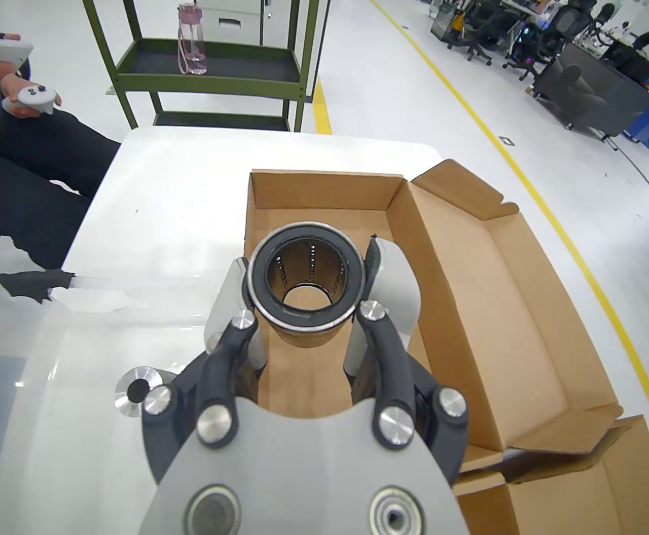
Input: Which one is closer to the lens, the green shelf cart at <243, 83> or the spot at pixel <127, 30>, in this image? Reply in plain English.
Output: The green shelf cart at <243, 83> sits closer.
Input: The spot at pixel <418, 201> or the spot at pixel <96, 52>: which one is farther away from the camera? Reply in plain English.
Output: The spot at pixel <96, 52>, by depth.
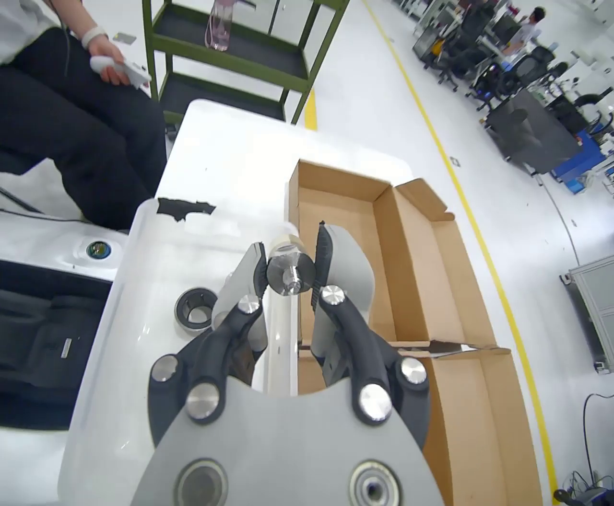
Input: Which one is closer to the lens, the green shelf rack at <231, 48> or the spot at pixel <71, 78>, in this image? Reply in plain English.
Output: The spot at pixel <71, 78> sits closer.
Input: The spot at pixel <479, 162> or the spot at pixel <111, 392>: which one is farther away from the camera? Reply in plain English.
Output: The spot at pixel <479, 162>, by depth.
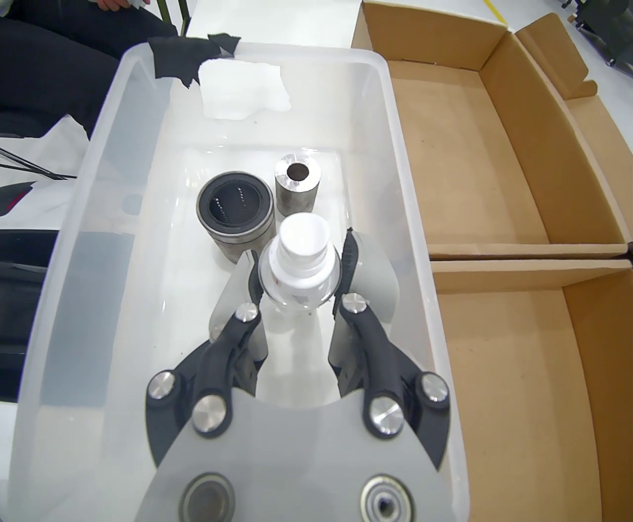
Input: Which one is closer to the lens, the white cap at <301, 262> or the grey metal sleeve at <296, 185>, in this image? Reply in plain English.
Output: The white cap sits closer.
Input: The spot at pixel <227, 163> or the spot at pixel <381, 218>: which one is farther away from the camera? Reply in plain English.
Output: The spot at pixel <227, 163>, by depth.
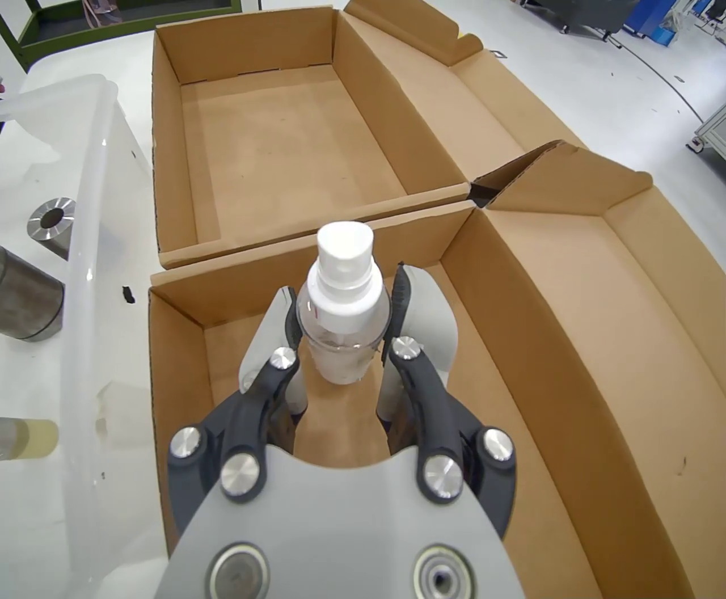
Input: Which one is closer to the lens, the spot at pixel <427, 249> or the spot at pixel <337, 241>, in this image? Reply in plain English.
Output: The spot at pixel <337, 241> sits closer.
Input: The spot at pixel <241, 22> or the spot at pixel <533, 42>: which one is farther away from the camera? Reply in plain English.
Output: The spot at pixel <533, 42>, by depth.
